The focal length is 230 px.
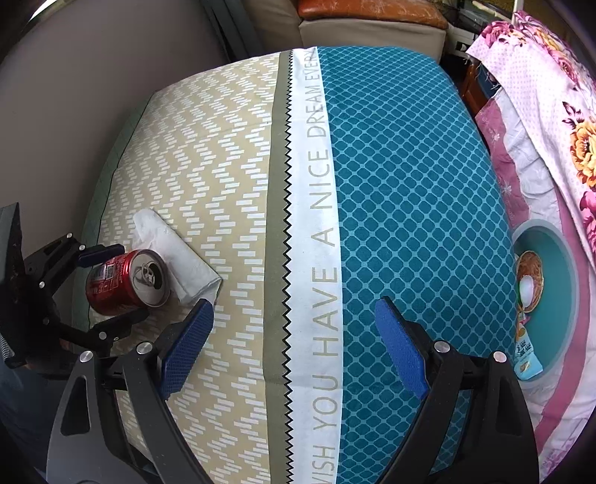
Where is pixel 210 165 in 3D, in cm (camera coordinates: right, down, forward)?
(-9.3, -8.3, 23.3)

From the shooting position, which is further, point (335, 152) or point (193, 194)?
point (193, 194)

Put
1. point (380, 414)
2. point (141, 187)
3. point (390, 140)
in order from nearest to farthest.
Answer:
point (380, 414)
point (390, 140)
point (141, 187)

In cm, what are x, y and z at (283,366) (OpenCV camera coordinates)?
(-0.8, 9.9, 16.0)

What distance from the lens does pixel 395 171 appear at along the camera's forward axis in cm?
18.8

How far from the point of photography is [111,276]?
15.8 cm

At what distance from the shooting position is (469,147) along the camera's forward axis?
177 millimetres

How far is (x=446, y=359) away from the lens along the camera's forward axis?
2.41 inches

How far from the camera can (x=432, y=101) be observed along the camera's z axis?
20.2 cm

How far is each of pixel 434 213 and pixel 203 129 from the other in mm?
280

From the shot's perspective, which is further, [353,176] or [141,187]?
[141,187]

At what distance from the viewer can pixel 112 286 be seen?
0.16 metres

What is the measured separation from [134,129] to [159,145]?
0.13 metres

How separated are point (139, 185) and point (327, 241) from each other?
26.2cm

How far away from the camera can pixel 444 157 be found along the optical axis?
18.2cm

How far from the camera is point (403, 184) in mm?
183

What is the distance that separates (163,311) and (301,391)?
0.15 metres

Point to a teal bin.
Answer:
(559, 298)
